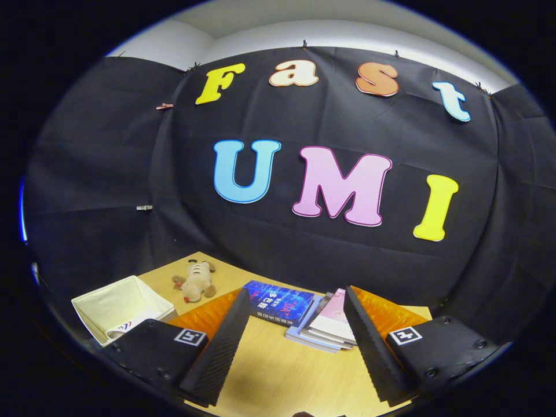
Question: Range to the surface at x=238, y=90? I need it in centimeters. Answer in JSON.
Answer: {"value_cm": 82}

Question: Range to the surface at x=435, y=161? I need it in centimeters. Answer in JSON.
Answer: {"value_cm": 53}

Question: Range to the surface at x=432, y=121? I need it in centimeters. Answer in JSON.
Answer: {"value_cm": 50}

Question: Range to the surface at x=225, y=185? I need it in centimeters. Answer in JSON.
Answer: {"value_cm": 90}

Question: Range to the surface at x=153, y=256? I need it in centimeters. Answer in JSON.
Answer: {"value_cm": 108}

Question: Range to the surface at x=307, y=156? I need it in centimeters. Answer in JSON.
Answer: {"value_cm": 72}

